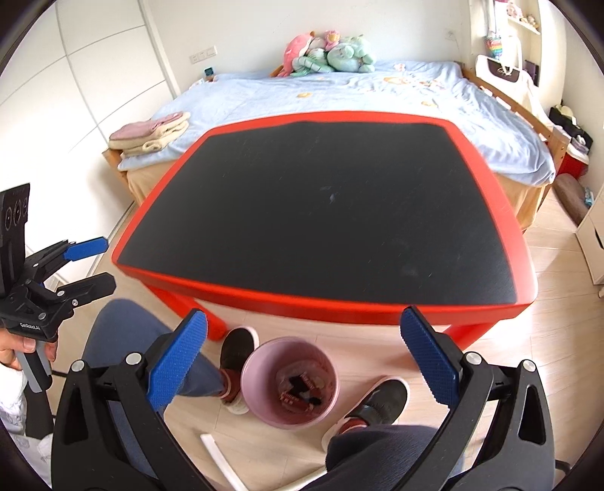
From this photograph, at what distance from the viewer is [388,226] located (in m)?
0.286

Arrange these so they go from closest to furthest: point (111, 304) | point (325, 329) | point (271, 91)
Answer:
1. point (111, 304)
2. point (325, 329)
3. point (271, 91)

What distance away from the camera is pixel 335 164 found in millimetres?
389

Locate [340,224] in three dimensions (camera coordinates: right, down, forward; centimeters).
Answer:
(5.1, -2.7, 30.3)

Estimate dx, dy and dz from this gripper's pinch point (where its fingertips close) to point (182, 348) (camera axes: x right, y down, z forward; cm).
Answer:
(-5.3, 0.8, -4.5)

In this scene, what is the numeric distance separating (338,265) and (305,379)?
46.8cm

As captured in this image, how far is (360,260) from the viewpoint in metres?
0.263

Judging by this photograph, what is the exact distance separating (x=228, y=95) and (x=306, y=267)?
1.216 metres

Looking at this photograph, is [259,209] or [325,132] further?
[325,132]

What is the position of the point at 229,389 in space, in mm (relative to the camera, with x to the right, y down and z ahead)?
(-180, 358, 480)

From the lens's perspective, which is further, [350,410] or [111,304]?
[350,410]

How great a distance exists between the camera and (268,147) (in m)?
0.471

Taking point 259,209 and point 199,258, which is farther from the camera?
point 259,209

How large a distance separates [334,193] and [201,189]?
261mm

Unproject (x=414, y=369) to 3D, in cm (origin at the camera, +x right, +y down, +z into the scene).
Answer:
(32.7, 36.2, 54.8)

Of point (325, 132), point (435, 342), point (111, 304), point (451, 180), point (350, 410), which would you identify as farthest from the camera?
point (350, 410)

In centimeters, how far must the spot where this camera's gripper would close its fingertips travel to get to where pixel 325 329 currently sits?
60.1

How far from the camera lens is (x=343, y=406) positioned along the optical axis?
20.80 inches

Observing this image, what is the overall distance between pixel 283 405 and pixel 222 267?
0.477 m

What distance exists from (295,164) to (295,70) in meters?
1.267

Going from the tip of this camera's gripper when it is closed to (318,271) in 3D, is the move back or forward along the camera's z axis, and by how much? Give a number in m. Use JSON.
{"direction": "forward", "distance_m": 0.136}

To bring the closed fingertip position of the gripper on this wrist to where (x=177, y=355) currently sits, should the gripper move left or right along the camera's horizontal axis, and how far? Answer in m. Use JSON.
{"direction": "left", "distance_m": 0.053}

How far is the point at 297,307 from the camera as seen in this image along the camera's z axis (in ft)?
0.820

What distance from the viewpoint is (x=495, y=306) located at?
19.0 centimetres

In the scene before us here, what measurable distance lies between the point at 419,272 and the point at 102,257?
5.503 ft

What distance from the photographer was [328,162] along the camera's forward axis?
39.5 centimetres

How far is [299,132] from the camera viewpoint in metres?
0.494
